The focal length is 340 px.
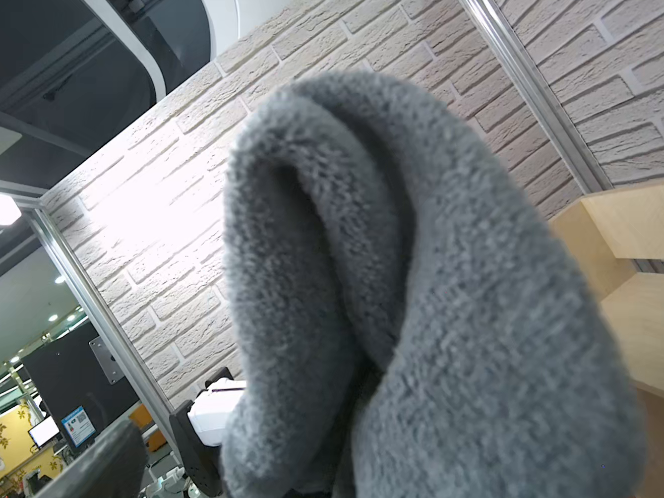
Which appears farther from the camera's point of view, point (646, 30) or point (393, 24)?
point (393, 24)

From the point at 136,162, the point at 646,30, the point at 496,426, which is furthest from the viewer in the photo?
the point at 136,162

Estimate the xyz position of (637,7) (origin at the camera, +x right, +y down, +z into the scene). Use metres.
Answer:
(0.450, -0.334, 0.530)

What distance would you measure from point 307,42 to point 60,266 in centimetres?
74.5

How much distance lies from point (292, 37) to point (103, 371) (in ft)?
2.941

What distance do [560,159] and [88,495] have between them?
94.2 centimetres

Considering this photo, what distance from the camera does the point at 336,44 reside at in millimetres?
772

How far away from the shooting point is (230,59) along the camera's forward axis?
0.765 meters

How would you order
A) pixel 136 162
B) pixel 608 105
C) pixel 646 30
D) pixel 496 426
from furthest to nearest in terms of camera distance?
pixel 136 162
pixel 608 105
pixel 646 30
pixel 496 426

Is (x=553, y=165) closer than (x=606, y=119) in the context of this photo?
No

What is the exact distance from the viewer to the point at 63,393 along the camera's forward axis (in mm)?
773

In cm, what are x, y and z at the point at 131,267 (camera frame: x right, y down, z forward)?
(-47.0, 4.1, 76.5)

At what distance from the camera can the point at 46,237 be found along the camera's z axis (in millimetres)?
742

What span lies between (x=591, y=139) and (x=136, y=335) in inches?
42.26

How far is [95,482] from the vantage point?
70 mm

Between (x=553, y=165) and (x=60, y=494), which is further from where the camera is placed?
(x=553, y=165)

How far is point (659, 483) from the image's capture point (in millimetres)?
440

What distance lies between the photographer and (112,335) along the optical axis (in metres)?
0.750

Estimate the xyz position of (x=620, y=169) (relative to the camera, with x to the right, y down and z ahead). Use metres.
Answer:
(0.574, -0.150, 0.715)

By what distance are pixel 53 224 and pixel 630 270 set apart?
3.607ft

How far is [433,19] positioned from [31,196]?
3.283 ft

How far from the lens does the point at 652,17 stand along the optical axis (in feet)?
1.714

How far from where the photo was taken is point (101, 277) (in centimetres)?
76.4
